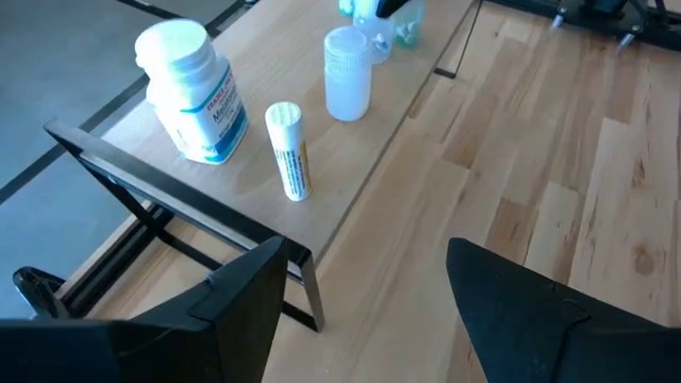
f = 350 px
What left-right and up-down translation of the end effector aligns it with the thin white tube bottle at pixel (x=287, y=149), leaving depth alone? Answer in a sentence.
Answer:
Centering the claw on the thin white tube bottle at pixel (x=287, y=149) means moving it 0.039 m to the left and 0.016 m up.
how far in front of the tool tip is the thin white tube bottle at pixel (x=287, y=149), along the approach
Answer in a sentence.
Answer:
The along-axis distance from the fingertips to the thin white tube bottle at pixel (x=287, y=149) works out to 0.081 m.
